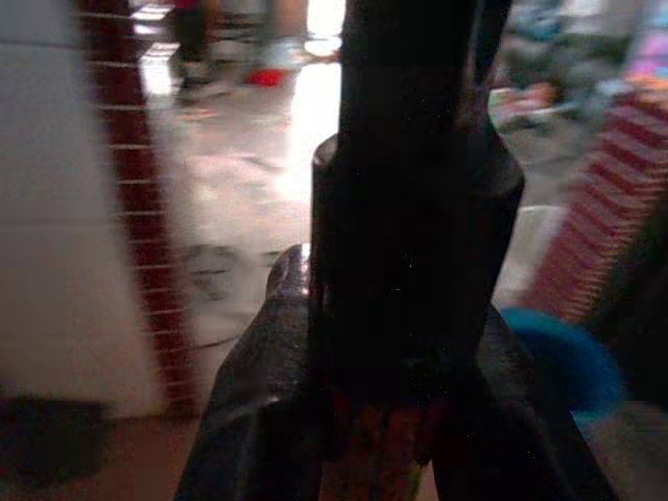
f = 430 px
[request] Is the gap between the camera and the red handle at <376, 448> smaller than 3 centimeters? Write 1 for yes and 0 for no.
[reply] 0
[request] What depth would a depth sensor at the camera report for pixel <595, 223>, in centimetres? Just the number.
[reply] 91.9
[request] What's the range from the camera to pixel <540, 272>, in centimetres? Just the number.
[reply] 108.5
[request] Based on this photo, what's the distance between the red handle at <376, 448> and pixel <540, 272>, in centimetres? Just the number.
[reply] 114.1
[request] How far away from the viewer does pixel <58, 483> sit, in centimetres? Just the number.
[reply] 79.9
[request] What's the as-the-crow-flies distance from pixel <595, 223> to pixel <504, 335>, in centimetres? Just the number.
[reply] 100.9
[request] Range to pixel <641, 132>, in centimetres? Just the number.
[reply] 82.0
[request] Of pixel <539, 263> and pixel <504, 335>, is the latter farther from the camera? Write 1 for yes and 0 for no.
[reply] 0
